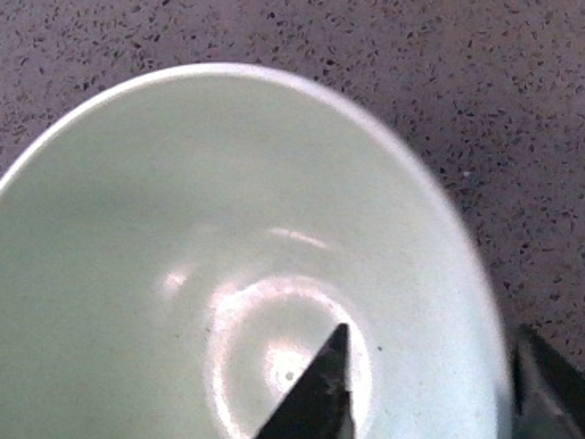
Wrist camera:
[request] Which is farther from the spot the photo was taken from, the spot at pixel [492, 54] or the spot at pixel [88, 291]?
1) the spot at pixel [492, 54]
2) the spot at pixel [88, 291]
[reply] 1
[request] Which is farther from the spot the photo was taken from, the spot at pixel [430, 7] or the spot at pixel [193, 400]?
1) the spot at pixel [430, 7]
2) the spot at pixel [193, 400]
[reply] 1
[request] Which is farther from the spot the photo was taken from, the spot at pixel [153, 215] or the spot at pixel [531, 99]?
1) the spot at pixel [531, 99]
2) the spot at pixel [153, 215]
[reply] 1
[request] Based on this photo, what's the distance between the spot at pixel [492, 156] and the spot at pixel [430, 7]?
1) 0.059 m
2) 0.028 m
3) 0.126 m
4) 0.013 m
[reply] 1
